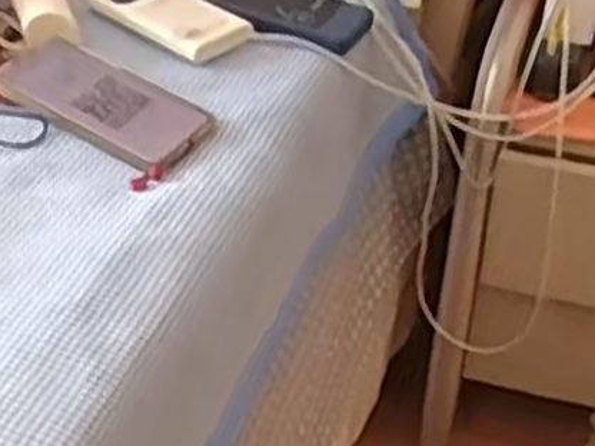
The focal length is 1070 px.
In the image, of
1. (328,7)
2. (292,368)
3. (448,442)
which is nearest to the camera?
(292,368)

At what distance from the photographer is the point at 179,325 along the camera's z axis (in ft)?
2.164

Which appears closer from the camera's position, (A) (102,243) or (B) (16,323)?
(B) (16,323)

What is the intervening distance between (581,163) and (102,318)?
0.524 metres

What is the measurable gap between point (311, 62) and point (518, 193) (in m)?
0.250

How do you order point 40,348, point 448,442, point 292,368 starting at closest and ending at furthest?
point 40,348
point 292,368
point 448,442

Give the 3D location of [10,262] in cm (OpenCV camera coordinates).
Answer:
(-17.9, 2.4, 65.8)

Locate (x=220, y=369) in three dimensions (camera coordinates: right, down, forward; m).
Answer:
(-0.051, 0.097, 0.707)

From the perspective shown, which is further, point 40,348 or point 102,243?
point 102,243

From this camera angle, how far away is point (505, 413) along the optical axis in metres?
1.180

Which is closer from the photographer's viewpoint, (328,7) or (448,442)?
(328,7)

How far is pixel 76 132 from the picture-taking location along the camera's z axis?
2.551 feet

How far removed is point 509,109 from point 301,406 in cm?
33.9

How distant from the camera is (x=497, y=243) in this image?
40.86 inches

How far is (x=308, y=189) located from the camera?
84.8 cm

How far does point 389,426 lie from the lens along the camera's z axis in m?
1.202

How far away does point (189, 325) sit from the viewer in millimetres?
667

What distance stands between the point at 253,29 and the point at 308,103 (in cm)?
9.7

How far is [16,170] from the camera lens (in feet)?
2.432

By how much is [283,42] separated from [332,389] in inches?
11.70

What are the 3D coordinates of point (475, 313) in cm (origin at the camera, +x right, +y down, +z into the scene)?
(17.5, 9.0, 108.1)

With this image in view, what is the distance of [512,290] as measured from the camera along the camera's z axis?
3.495 feet

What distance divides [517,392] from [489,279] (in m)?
0.171
